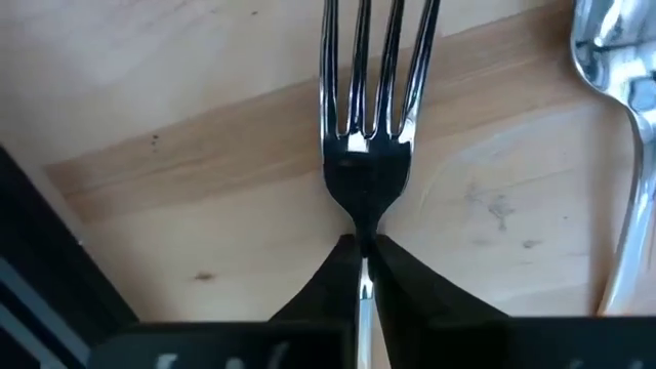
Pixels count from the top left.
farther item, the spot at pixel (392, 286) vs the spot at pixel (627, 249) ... the spot at pixel (627, 249)
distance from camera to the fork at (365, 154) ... 9.1 centimeters
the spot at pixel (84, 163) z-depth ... 10.0 centimeters
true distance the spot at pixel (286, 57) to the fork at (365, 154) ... 3.2 centimeters
